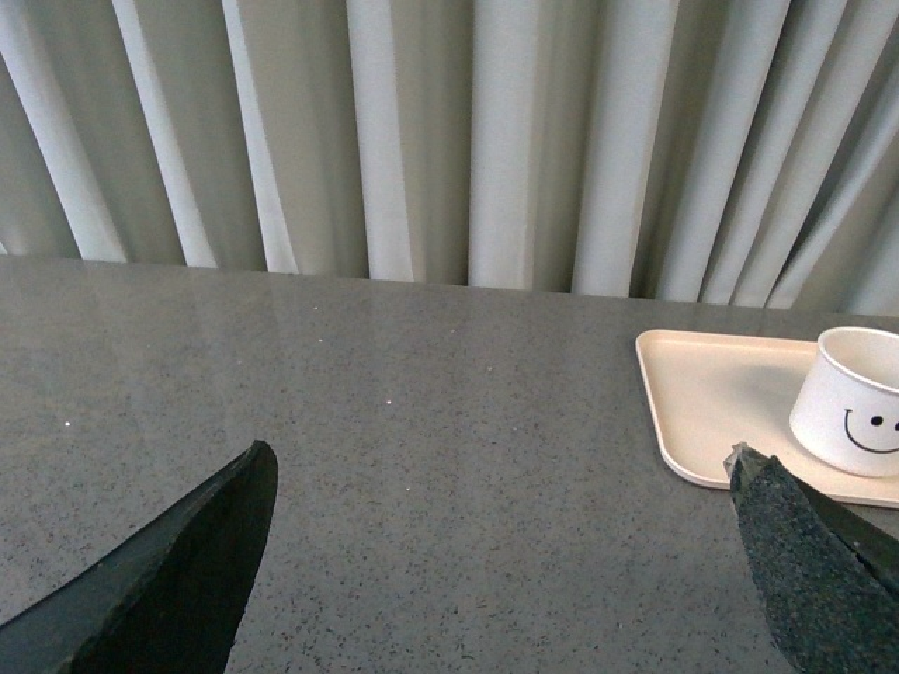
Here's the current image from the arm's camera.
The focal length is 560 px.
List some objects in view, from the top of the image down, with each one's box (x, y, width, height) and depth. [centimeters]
- white curtain: [0, 0, 899, 316]; 57.2 cm
- white smiley face cup: [789, 326, 110, 151]; 40.2 cm
- beige tray: [636, 330, 263, 178]; 52.1 cm

